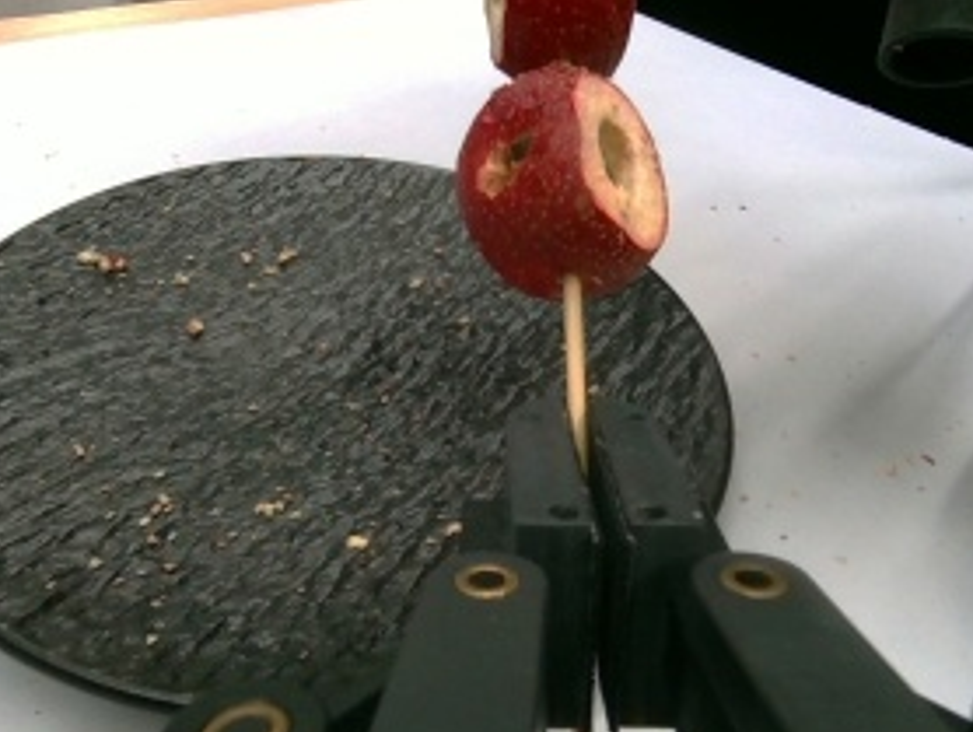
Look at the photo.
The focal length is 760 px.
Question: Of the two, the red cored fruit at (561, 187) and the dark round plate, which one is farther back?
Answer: The dark round plate sits farther back.

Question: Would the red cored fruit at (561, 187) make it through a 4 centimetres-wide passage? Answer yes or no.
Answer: yes

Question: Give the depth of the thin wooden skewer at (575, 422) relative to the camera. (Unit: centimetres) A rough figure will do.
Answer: It's about 10 centimetres away.

